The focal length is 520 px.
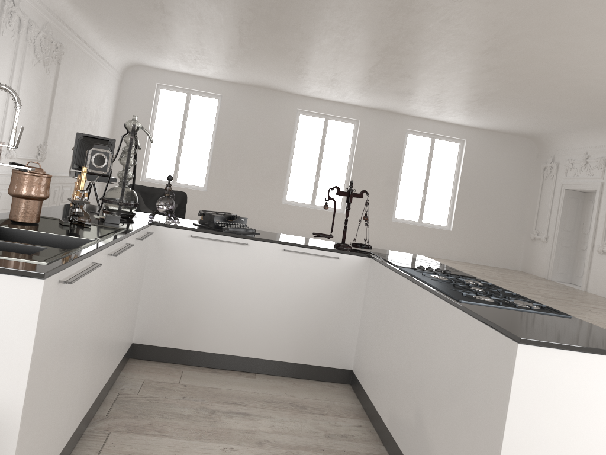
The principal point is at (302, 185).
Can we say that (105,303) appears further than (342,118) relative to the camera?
No

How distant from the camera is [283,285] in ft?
11.4

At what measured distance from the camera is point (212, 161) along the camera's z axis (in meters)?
14.0

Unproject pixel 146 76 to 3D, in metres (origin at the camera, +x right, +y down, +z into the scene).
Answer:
(-4.13, -2.87, 13.80)

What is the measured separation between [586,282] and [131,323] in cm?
1200

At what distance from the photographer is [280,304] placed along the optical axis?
3461 millimetres

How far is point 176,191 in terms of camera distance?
287 inches

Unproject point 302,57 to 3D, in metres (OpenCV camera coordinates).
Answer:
(-0.02, -2.50, 10.21)

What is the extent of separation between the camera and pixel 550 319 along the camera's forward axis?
6.96 feet

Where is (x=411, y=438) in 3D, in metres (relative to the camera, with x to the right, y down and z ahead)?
(0.49, 1.15, 2.38)

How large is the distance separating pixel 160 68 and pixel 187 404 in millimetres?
12125

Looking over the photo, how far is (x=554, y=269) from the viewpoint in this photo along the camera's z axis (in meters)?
13.7

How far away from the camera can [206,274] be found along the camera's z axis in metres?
3.40

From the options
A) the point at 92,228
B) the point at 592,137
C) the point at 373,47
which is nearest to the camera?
the point at 92,228

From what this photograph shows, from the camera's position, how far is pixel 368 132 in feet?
47.7

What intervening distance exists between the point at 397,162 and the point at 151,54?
709 centimetres

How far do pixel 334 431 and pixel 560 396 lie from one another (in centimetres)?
143

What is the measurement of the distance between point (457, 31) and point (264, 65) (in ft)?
16.6

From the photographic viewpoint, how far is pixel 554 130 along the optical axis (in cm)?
1332

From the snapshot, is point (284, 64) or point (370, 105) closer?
point (284, 64)

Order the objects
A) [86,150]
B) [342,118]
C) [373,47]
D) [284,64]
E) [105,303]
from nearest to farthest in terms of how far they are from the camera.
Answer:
[105,303], [86,150], [373,47], [284,64], [342,118]

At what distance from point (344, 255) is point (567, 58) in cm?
607
